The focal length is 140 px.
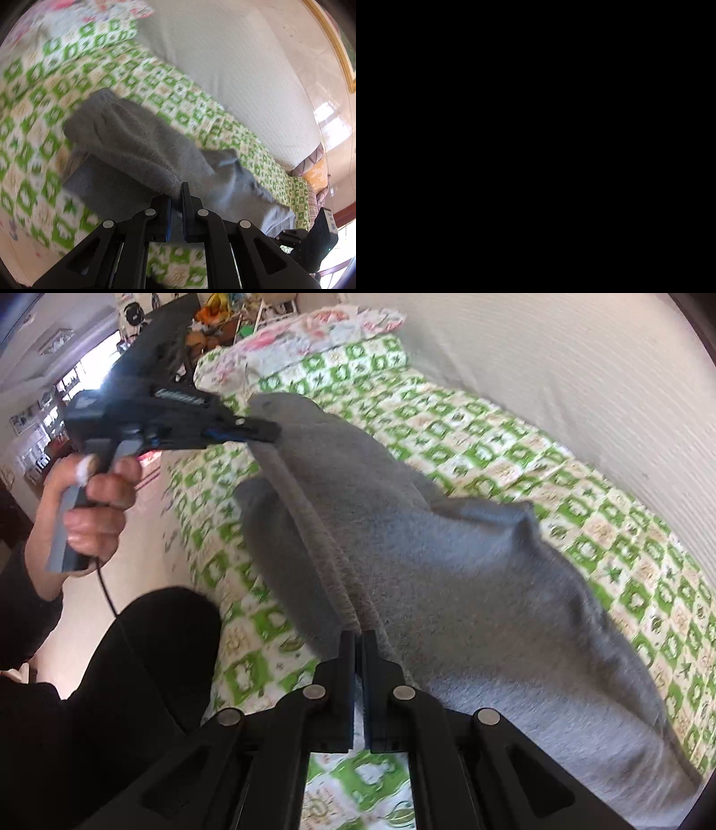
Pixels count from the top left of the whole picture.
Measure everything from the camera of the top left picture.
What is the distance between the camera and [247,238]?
0.054 meters

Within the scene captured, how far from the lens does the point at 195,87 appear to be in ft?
1.364

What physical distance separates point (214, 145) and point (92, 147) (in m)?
0.302

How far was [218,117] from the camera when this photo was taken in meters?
0.426

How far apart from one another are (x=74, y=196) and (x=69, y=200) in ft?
0.034

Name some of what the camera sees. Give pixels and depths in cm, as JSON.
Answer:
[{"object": "green-and-white patterned bedsheet", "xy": [144, 73], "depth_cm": 31.5}]

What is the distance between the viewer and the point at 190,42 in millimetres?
344

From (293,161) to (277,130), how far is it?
0.309 m

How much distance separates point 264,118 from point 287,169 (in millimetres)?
462

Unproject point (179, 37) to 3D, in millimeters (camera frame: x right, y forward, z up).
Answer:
(10, 340, 367)

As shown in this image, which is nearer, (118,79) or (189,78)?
(118,79)

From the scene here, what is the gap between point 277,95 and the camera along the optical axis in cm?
40.9

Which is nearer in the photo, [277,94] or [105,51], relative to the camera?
[105,51]

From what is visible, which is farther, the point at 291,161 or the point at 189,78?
the point at 291,161

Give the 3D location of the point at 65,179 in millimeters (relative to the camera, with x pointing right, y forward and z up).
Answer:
(-158, 144, -43)

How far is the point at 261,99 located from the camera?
1.453ft

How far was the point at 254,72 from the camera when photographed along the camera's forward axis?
1.214 ft

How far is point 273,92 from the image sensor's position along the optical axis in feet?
1.329
